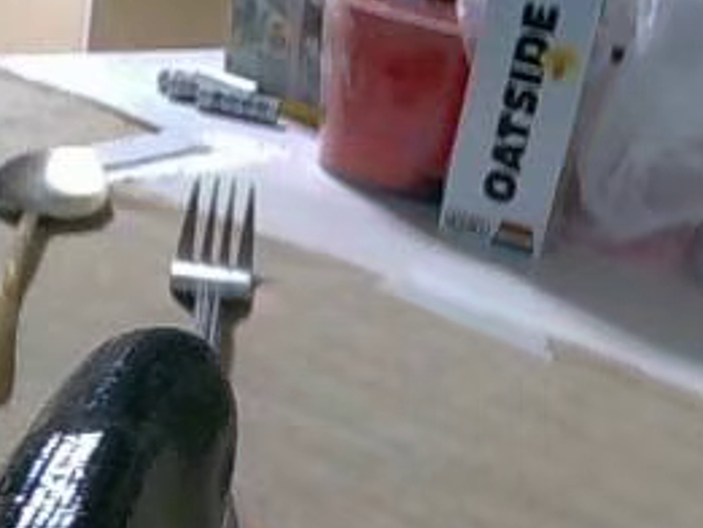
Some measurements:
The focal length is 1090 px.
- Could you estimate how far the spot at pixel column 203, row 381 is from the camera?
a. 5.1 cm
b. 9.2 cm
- b
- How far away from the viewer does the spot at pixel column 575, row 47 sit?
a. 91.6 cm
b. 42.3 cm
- b
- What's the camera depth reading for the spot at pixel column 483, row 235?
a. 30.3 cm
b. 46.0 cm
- b
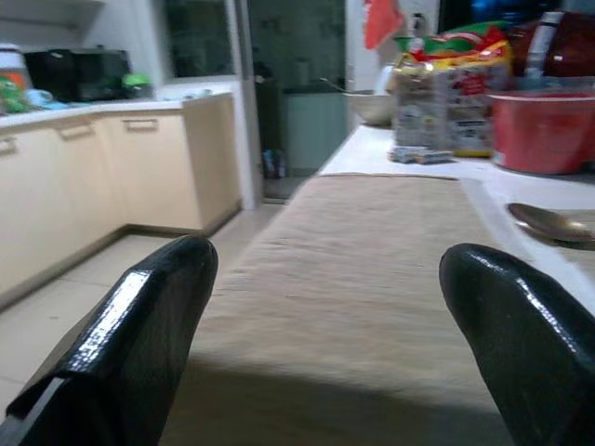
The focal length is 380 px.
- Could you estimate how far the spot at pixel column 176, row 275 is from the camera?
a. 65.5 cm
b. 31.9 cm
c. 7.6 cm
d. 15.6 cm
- c
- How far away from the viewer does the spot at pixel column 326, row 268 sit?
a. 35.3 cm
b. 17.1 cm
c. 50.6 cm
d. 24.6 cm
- d
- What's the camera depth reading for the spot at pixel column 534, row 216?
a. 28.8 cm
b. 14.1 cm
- a
